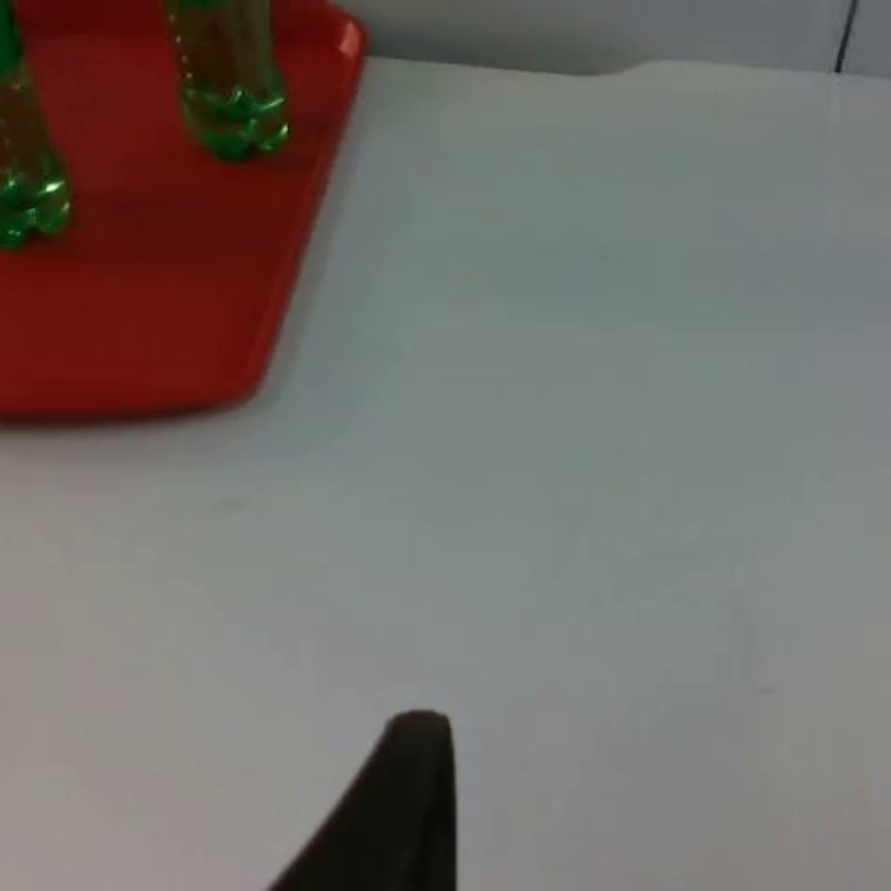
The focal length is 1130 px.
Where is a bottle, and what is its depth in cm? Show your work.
Position in the image: (232, 88)
Edge pixels: (180, 83), (276, 68)
Apparent size = √((276 - 180)² + (83 - 68)²) = 97 px
Actual size ≈ 5.3 cm
Depth = focal length · actual size / apparent size = 1130 · 5.3 / 97 = 61.7 cm
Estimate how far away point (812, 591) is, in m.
0.465
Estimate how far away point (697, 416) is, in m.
0.528
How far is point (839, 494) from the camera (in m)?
0.498
